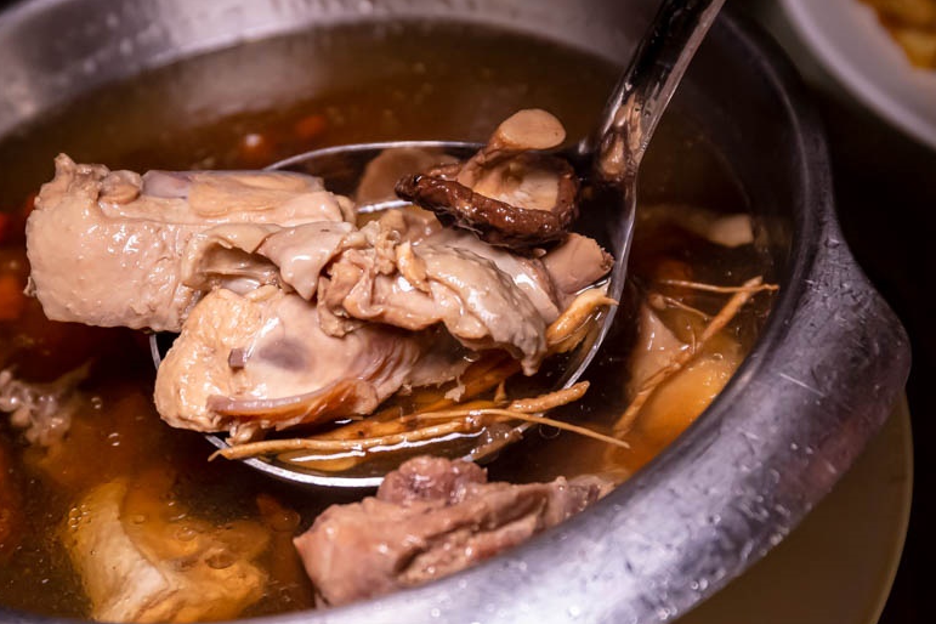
1. How much jaw opening does the boiled chicken piece at 148,234 require? Tell me briefly.
The boiled chicken piece at 148,234: about 33 mm.
2. Can you tell me whether the mushroom slice at 505,186 or the pot handle at 687,493 is closer to the camera? Tell me briefly.
The pot handle, by the look of it.
3. How long is the boiled chicken piece at 148,234 physically? Tell me briefly.
65 mm.
4. Work out how far the boiled chicken piece at 148,234 is from the camera's viewpoint. Answer in a sentence.
Its depth is about 323 mm.
